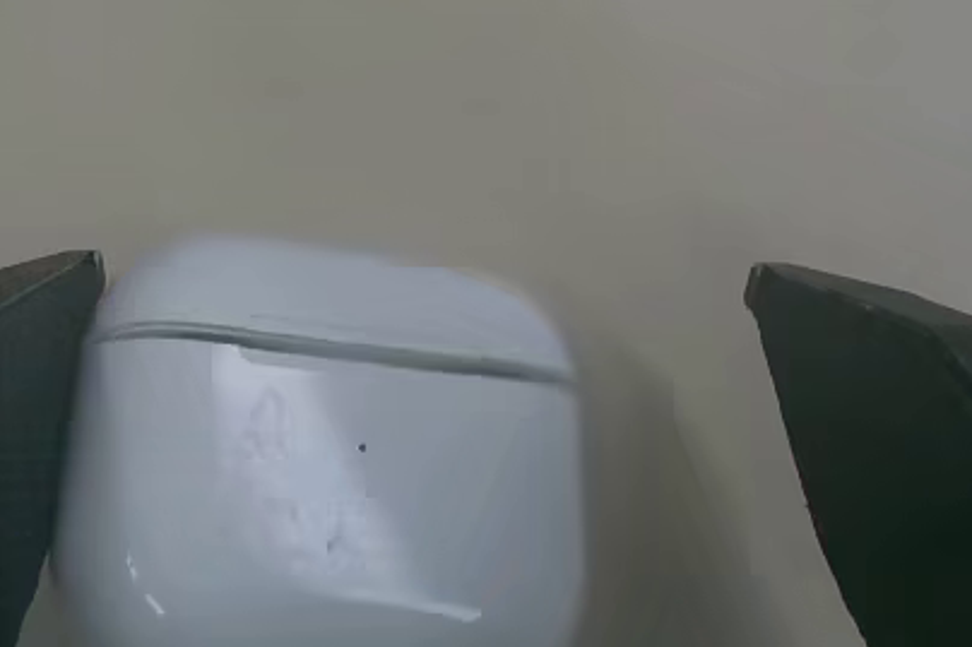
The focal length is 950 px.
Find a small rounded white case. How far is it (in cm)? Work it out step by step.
Pixel: (330, 482)
Endpoints: (66, 476), (581, 476)
Size in the image = 581 - 66 = 515 px
True size ≈ 4.5 cm
Depth = focal length · true size / size in the image = 950 · 4.5 / 515 = 8.3 cm
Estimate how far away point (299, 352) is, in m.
0.083
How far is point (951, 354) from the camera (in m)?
0.068
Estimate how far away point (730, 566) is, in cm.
9.2
